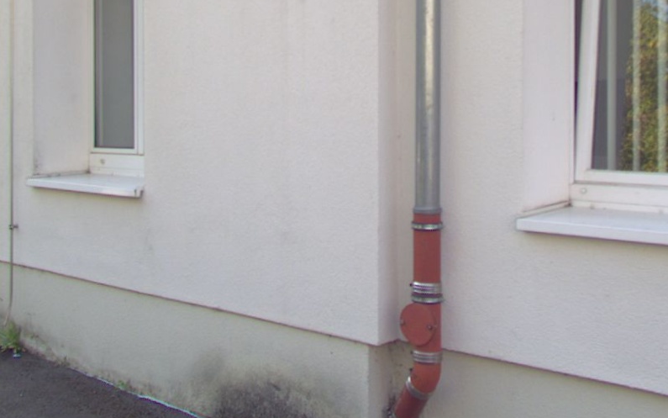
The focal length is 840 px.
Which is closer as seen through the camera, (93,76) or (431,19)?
(431,19)

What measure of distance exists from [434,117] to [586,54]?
691mm

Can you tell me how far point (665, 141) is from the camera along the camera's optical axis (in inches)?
126

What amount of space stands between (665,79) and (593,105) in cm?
35

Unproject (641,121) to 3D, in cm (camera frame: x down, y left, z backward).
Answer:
(-36, -127, -344)

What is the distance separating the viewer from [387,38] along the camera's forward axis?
340cm

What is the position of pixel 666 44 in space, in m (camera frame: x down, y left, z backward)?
(-0.66, -1.37, -3.39)

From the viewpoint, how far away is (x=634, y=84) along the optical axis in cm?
349

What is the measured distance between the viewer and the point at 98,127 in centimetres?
543

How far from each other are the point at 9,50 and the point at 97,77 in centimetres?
57

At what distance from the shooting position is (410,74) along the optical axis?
11.5ft

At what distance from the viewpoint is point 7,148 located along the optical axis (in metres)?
5.39

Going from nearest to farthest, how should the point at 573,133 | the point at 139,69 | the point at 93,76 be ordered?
the point at 573,133
the point at 139,69
the point at 93,76

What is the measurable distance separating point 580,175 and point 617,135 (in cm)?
21

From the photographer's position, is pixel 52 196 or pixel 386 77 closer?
pixel 386 77

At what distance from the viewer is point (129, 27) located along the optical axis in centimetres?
556

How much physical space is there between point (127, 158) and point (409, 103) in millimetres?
2411

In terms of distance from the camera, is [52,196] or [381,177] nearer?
[381,177]

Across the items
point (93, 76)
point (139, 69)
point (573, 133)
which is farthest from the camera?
point (93, 76)

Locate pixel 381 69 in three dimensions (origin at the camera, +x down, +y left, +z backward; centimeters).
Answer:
(-56, -20, -341)

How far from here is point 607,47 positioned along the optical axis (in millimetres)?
3400

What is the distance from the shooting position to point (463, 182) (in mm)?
3341

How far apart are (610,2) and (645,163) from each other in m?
0.68
